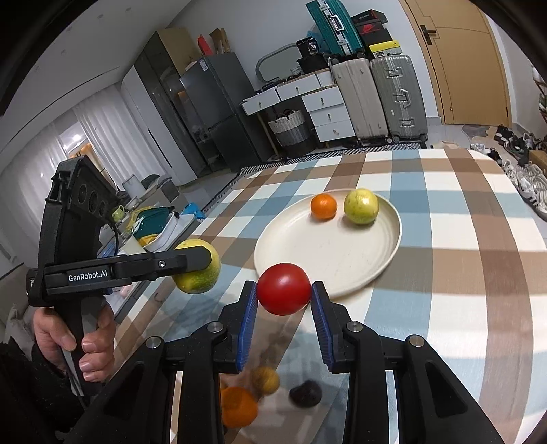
What would you say the width of the orange at (323, 204) is?
My estimate is 36 millimeters.
Camera-wise, the red tomato or the orange at (323, 204), which is closer?
The closer one is the red tomato.
Give me the range from the camera to the cream plate.
Its depth is about 236 millimeters.
